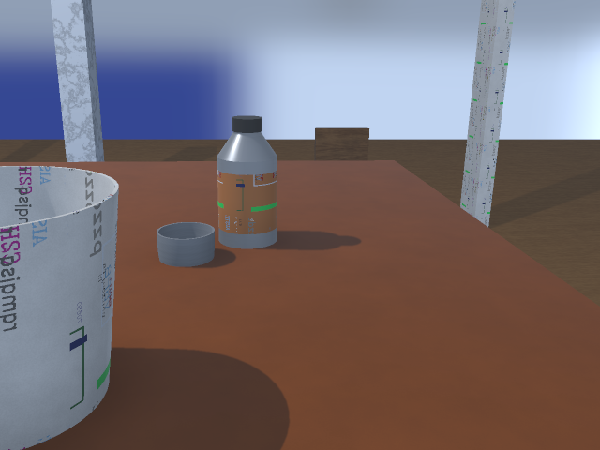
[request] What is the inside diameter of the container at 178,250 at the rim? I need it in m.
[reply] 0.05 m
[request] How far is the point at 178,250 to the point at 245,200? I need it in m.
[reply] 0.08 m
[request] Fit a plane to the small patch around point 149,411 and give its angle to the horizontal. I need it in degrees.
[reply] 0°
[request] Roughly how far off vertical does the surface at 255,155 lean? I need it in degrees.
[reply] 35°
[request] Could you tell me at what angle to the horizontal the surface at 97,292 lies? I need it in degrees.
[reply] 83°
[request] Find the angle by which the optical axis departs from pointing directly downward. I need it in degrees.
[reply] 73°
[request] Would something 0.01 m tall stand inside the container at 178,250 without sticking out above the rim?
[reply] yep
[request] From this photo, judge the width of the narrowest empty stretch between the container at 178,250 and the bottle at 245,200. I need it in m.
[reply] 0.02 m
